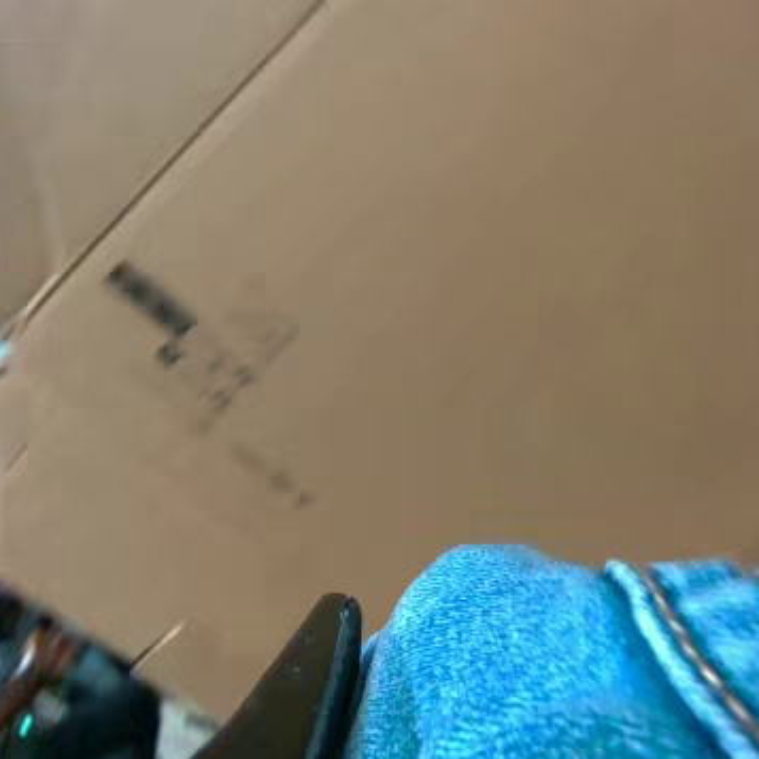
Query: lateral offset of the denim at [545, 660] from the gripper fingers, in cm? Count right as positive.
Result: +1.5
